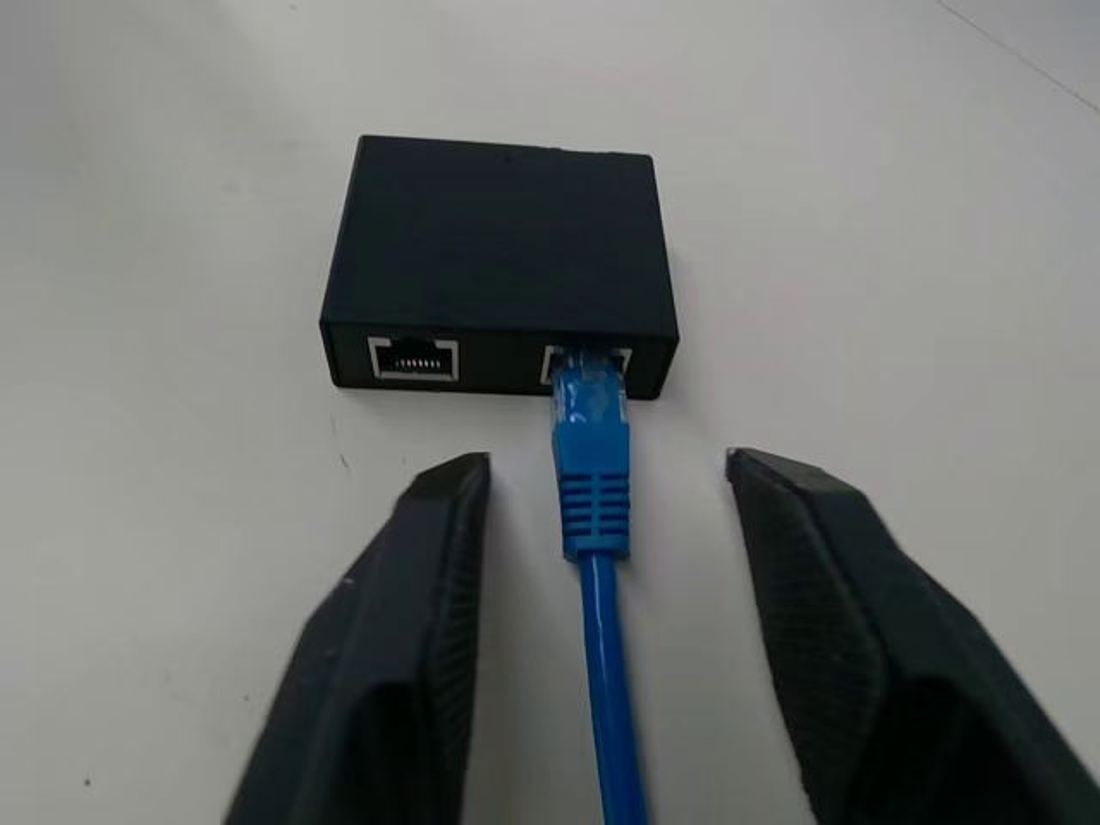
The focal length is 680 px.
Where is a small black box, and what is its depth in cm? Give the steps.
Pixel: (487, 258)
Opposite edges: (334, 261), (669, 273)
Apparent span = √((669 − 334)² + (273 − 261)²) = 335 px
Real span ≈ 5.7 cm
Depth = focal length × real span ÷ apparent span = 680 × 5.7 ÷ 335 = 11.6 cm
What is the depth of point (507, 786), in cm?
9.0
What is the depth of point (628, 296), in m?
0.114
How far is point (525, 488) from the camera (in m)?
0.115
